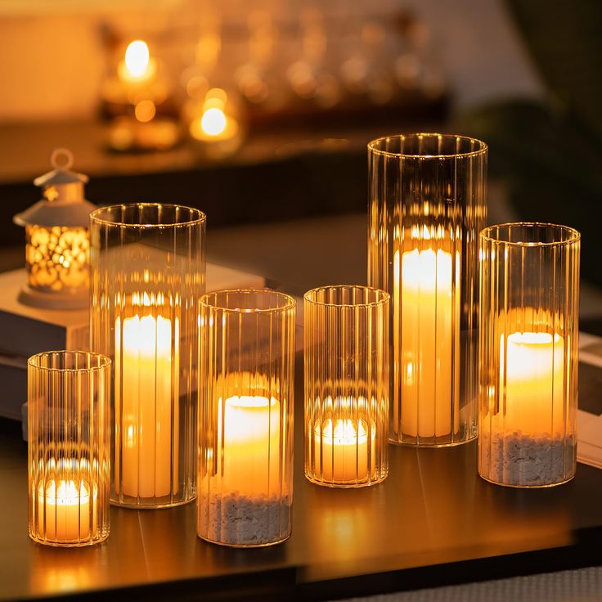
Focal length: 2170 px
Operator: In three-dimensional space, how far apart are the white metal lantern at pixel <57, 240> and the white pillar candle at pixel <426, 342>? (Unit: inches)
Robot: Looks like 11.2 inches.
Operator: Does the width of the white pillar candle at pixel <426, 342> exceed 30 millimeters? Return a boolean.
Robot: True
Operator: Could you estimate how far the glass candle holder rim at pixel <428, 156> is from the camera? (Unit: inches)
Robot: Maybe 56.1 inches.
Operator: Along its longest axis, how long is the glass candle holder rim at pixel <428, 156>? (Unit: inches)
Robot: I'd put the glass candle holder rim at pixel <428, 156> at 3.1 inches.
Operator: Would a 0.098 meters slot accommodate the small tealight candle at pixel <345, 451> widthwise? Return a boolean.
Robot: True
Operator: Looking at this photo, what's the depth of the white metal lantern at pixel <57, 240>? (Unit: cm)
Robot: Depth: 154.1 centimeters.
